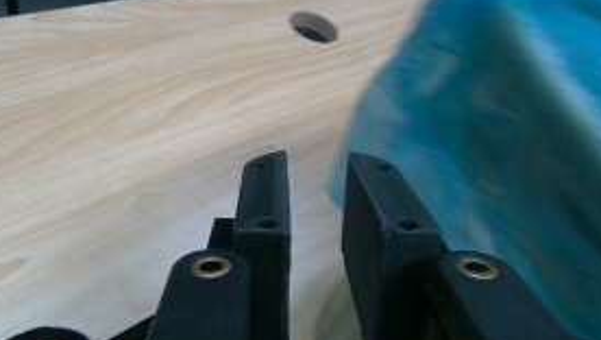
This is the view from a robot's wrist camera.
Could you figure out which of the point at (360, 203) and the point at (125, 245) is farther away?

point at (125, 245)

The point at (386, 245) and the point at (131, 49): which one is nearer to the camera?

point at (386, 245)

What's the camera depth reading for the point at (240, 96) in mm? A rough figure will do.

362

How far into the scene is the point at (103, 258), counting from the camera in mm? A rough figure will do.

245

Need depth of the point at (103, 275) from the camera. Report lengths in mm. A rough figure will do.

239

